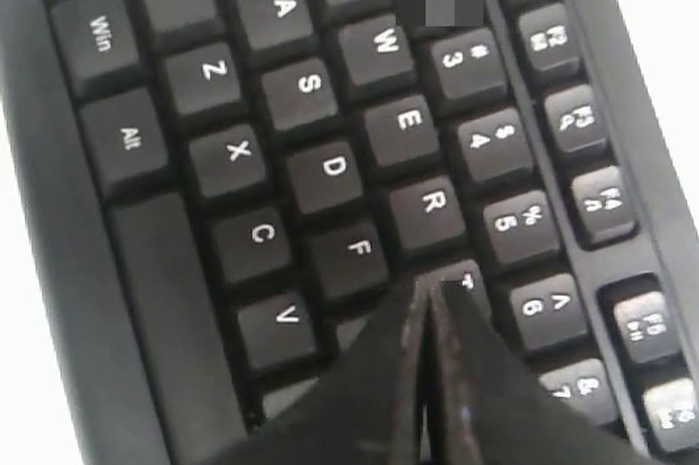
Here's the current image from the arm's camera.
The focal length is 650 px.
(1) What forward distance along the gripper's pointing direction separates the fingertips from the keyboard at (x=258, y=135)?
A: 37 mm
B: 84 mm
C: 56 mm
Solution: A
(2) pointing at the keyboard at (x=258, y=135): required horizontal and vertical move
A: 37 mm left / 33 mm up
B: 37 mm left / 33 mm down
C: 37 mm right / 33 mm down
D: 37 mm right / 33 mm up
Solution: A
